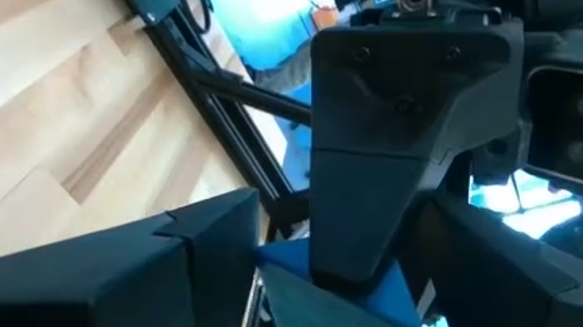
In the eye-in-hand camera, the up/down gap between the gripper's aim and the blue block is 0.9cm down.
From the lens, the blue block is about 8.8cm away.
